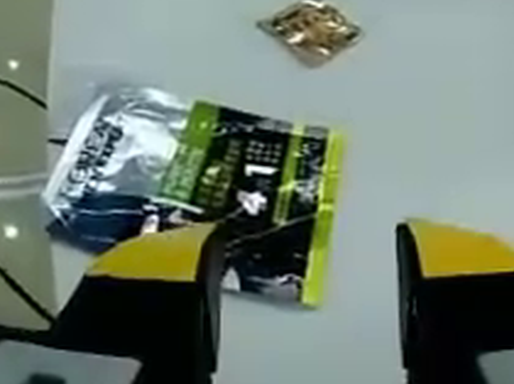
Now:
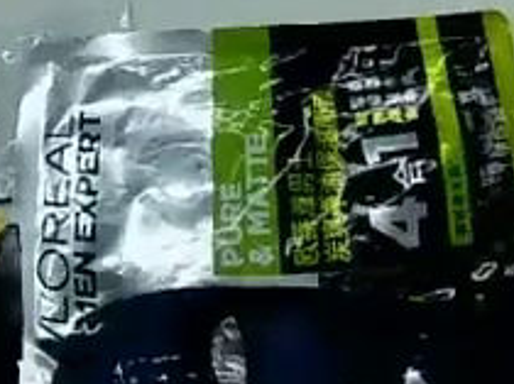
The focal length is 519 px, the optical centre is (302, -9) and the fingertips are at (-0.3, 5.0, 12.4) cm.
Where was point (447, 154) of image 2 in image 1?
[284, 182]
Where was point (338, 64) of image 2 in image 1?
[248, 132]
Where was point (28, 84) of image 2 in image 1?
[91, 98]
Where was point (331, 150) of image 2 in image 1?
[231, 164]
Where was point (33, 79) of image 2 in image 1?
[97, 97]
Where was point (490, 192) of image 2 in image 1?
[302, 205]
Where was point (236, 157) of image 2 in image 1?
[185, 153]
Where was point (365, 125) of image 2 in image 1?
[250, 159]
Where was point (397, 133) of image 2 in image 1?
[264, 166]
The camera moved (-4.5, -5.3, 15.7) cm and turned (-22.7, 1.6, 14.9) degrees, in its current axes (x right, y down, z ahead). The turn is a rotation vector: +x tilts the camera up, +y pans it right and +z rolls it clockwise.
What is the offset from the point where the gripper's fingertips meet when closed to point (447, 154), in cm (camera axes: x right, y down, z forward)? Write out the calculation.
In image 1: (284, 182)
Lens distortion: large, but it mostly cancels out here
Corrected for the turn = (284, 182) rotated by (22.7, -1.6, -14.9) degrees = (292, -29)
Parallax in y = -29 - 154 = -183 px
Pixels from centre = -29 - (-9) = -20 px
Depth = (focal length * move down - pixels from centre * move ahead) / parallax = (519 * (-5.3) - (-20) * 15.7) / (-183) = (-2750.7 - (-314)) / (-183) = -2436.7 / (-183) = 13.3 cm
Right of the camera: about 4.0 cm
Down from the camera: about 4.5 cm
From the fingertips = (right, down, depth) - fingertips = (4.0, 4.5, 13.3) - (-0.3, 5.0, 12.4) = (4.3, -0.5, 0.9) cm
Between the fingers? maybe
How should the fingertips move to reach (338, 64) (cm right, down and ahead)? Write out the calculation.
In image 1: (248, 132)
Lens distortion: small
Corrected for the turn = (248, 132) rotated by (22.7, -1.6, -14.9) degrees = (246, -64)
Parallax in y = -64 - 64 = -128 px
Pixels from centre = -64 - (-9) = -55 px
Depth = (focal length * move down - pixels from centre * move ahead) / parallax = (519 * (-5.3) - (-55) * 15.7) / (-128) = (-2750.7 - (-863.5)) / (-128) = -1887.2 / (-128) = 14.7 cm
Right of the camera = (x - centre x) * depth / focal length = (338 - 302) * 14.7 / 519 = 1.0 cm
Down from the camera = (y - centre y) * depth / focal length = (64 - (-9)) * 14.7 / 519 = 2.1 cm
From the fingertips = (right, down, depth) - fingertips = (1.0, 2.1, 14.7) - (-0.3, 5.0, 12.4) = (1.3, -2.9, 2.3) cm
Between the fingers? no
